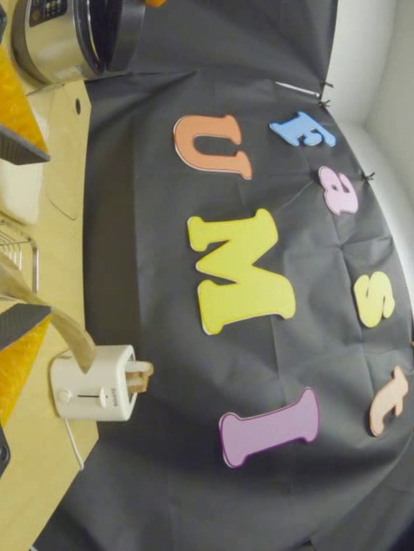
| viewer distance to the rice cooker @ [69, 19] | 0.244 meters. |
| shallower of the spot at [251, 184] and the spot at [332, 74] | The spot at [251, 184]. |
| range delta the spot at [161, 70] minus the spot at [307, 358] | 0.275 meters. |
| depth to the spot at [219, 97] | 1.065 meters. |
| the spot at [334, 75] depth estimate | 1.310 meters. |
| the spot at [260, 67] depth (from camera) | 1.112 meters. |
